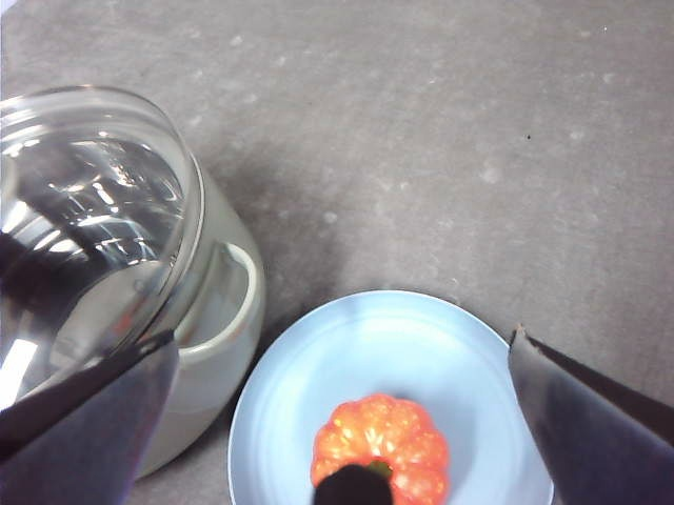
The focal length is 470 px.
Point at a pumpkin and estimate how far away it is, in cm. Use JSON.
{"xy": [381, 437], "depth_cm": 26.2}
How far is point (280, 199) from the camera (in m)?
0.442
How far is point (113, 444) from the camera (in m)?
0.097
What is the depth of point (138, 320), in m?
0.239
